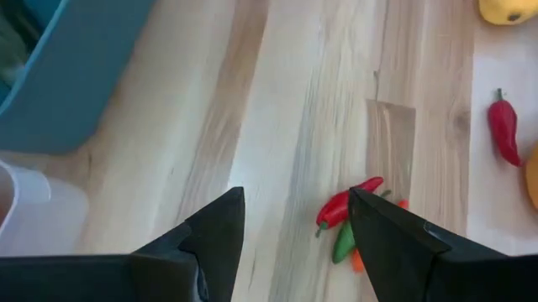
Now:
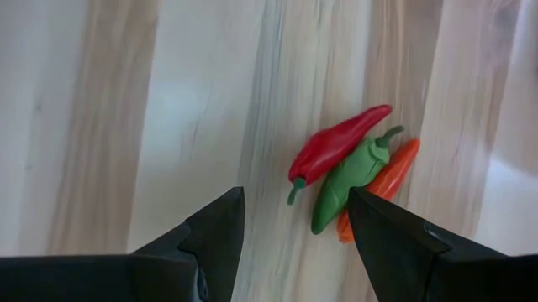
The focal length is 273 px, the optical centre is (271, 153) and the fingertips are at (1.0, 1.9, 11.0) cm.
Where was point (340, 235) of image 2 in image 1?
[353, 265]
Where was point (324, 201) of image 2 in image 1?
[341, 240]
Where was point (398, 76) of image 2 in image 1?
[389, 159]
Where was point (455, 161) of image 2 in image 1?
[438, 218]
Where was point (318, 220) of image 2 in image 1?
[336, 252]
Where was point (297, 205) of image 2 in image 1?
[322, 242]
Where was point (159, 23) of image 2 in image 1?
[241, 127]
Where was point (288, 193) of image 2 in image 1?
[315, 231]
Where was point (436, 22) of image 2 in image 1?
[412, 125]
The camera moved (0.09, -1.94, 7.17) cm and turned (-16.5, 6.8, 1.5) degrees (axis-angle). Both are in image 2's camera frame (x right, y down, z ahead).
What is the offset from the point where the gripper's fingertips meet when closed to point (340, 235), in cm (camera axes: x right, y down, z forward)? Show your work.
In image 1: (353, 265)
Lens distortion: small
With the camera's turn undone = (353, 265) rotated by (16.5, -6.8, -1.5) degrees = (316, 177)
Disparity in y = 177 - 235 = -58 px
Pixels from centre = 177 - 153 = 24 px
Depth = (focal length * move down - pixels from centre * move ahead) / disparity = (273 * (-1.94) - 24 * 7.17) / (-58) = (-529.62 - 172.08) / (-58) = -701.7 / (-58) = 12.1 cm
Right of the camera = (x - centre x) * depth / focal length = (340 - 271) * 12.1 / 273 = 3.1 cm
Down from the camera = (y - centre y) * depth / focal length = (235 - 153) * 12.1 / 273 = 3.6 cm
Offset = (right, down, depth) - fingertips = (3.1, 3.6, 12.1) - (1.0, 1.9, 11.0) = (2.1, 1.7, 1.1) cm
Is that point where the fingertips would close? no
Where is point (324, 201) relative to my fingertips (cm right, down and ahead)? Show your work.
In image 1: (341, 240)
Lens distortion: small
With the camera's turn undone = (341, 240) rotated by (16.5, -6.8, -1.5) degrees = (306, 156)
Disparity in y = 156 - 201 = -45 px
Pixels from centre = 156 - 153 = 3 px
Depth = (focal length * move down - pixels from centre * move ahead) / disparity = (273 * (-1.94) - 3 * 7.17) / (-45) = (-529.62 - 21.51) / (-45) = -551.13 / (-45) = 12.2 cm
Right of the camera = (x - centre x) * depth / focal length = (324 - 271) * 12.2 / 273 = 2.4 cm
Down from the camera = (y - centre y) * depth / focal length = (201 - 153) * 12.2 / 273 = 2.1 cm
Offset = (right, down, depth) - fingertips = (2.4, 2.1, 12.2) - (1.0, 1.9, 11.0) = (1.4, 0.2, 1.2) cm
Is that point where the fingertips would close? maybe
